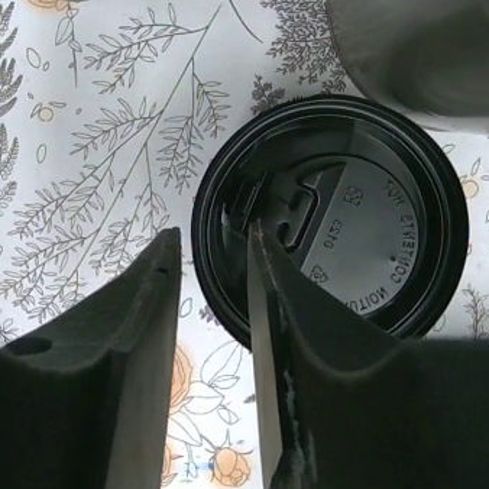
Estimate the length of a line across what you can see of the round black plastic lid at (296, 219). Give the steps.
Actual size ≈ 9.3 cm
Endpoints: (193, 226), (465, 210)
Size in pixels = √((465 - 193)² + (226 - 210)²) = 272 px
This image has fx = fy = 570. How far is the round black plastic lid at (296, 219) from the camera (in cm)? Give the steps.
Depth = focal length · actual size / size in pixels = 570 · 9.3 / 272 = 19.5 cm
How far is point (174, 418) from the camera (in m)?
0.252
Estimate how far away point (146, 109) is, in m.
0.236
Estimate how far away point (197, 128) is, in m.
0.236
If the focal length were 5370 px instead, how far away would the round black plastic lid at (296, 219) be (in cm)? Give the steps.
Depth = focal length · actual size / size in pixels = 5370 · 9.3 / 272 = 183.6 cm
